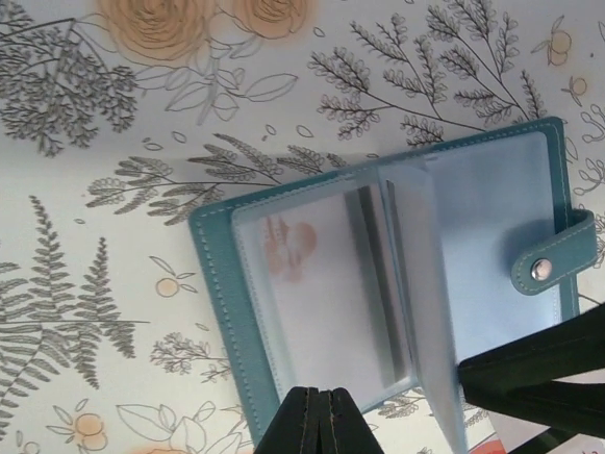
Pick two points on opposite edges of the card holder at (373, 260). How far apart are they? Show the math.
Physical span ≈ 15.5 cm
Edges: (231, 361), (590, 264)
Span in the image = sqrt((590 - 231)^2 + (361 - 264)^2) = 372 px
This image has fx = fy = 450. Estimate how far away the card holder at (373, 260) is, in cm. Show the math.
Depth = focal length * physical span / span in the image = 450 * 15.5 / 372 = 18.8 cm
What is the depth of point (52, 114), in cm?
16.0
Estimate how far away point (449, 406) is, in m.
0.145
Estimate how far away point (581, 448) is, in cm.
22.9
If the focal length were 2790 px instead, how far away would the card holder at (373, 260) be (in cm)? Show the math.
Depth = focal length * physical span / span in the image = 2790 * 15.5 / 372 = 116.2 cm
